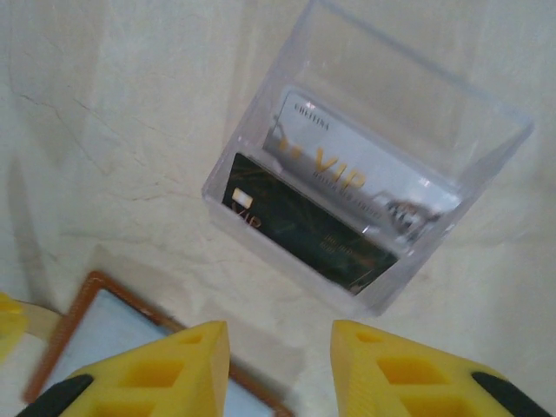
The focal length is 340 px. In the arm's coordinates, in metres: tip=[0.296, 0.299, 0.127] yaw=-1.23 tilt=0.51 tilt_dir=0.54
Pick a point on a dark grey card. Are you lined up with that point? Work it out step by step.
Dark grey card: at (304, 233)
Spot straight below the gripper: (299, 276)
Offset right in the image ≈ 0.004 m
Offset up in the image ≈ 0.027 m
Image right, in the arm's axes = (cos(yaw), sin(yaw)) = (cos(-1.23), sin(-1.23)) = (0.334, -0.942)
Image up, in the arm's axes = (-sin(yaw), cos(yaw)) = (0.942, 0.334)
Move = offset right · image right + offset up · image up = 0.004 · (0.334, -0.942) + 0.027 · (0.942, 0.334) = (0.027, 0.005) m
New position = tip + move = (0.296, 0.299) + (0.027, 0.005) = (0.323, 0.304) m
Distance to move = √(0.027² + 0.005²) = 0.027 m
Lined up (within 0.02 m)? 0.027 ≥ 0.02, so no
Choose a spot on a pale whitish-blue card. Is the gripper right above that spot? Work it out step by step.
Pale whitish-blue card: at (347, 169)
Spot straight below the gripper: (299, 276)
Offset right in the image ≈ 0.025 m
Offset up in the image ≈ 0.057 m
Image right, in the arm's axes = (cos(yaw), sin(yaw)) = (cos(-1.23), sin(-1.23)) = (0.334, -0.942)
Image up, in the arm's axes = (-sin(yaw), cos(yaw)) = (0.942, 0.334)
Move = offset right · image right + offset up · image up = 0.025 · (0.334, -0.942) + 0.057 · (0.942, 0.334) = (0.062, -0.005) m
New position = tip + move = (0.296, 0.299) + (0.062, -0.005) = (0.358, 0.294) m
Distance to move = √(0.062² + (-0.005)²) = 0.062 m
Lined up (within 0.02 m)? 0.062 ≥ 0.02, so no
